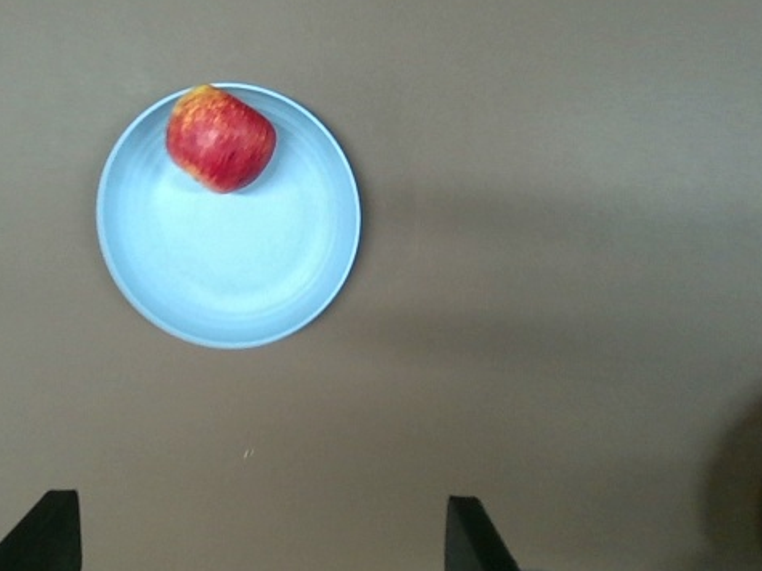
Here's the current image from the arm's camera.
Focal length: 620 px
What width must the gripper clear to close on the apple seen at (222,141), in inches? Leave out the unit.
2.8
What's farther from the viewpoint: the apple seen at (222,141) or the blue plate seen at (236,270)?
blue plate
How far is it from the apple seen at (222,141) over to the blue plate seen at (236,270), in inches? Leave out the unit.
4.5
